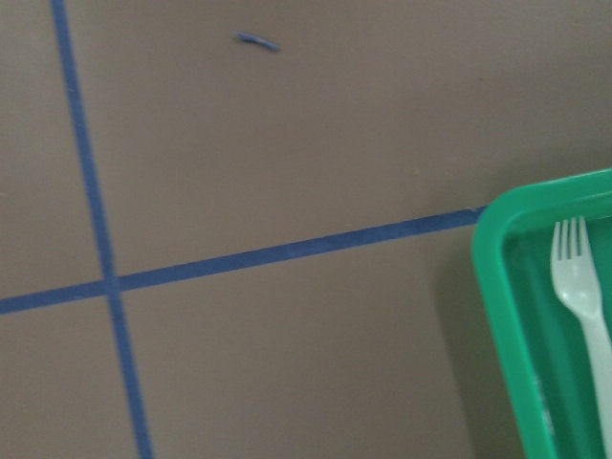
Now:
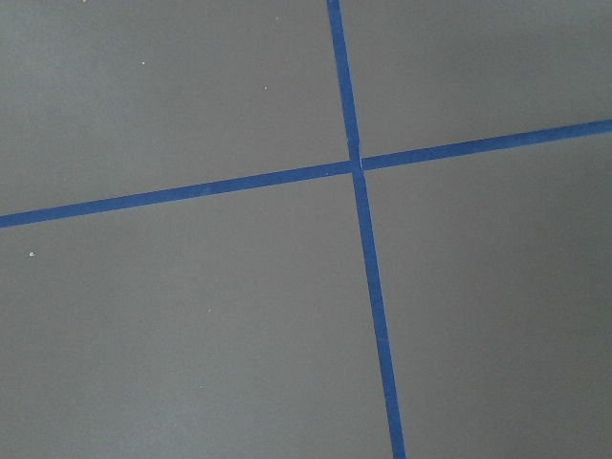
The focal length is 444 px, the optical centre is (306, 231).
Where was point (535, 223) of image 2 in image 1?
[333, 350]
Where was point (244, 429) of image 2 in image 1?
out of view
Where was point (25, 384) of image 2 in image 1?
out of view
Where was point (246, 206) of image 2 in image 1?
out of view
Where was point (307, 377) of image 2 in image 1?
out of view
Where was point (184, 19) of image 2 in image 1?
out of view
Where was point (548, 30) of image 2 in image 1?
[338, 114]
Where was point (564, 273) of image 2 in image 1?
[373, 413]
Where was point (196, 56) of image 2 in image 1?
out of view
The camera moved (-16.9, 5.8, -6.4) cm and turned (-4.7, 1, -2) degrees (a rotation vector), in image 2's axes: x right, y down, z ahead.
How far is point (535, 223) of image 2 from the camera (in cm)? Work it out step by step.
In image 1: (333, 350)
Lens distortion: small
With the camera's turn undone = (333, 350) rotated by (4.7, -1, 2) degrees = (321, 312)
Shift in x = 321 − 535 = -214 px
Pixels from centre = 321 − 306 = 15 px
Depth = (focal length × move right − pixels from centre × move ahead) / shift = (444 × (-16.9) − 15 × (-6.4)) / (-214) = (-7503.6 − (-96)) / (-214) = -7407.6 / (-214) = 34.6 cm
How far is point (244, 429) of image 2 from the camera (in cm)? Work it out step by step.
In image 1: out of view, so can't triangulate
Depth ≈ 37.1 cm
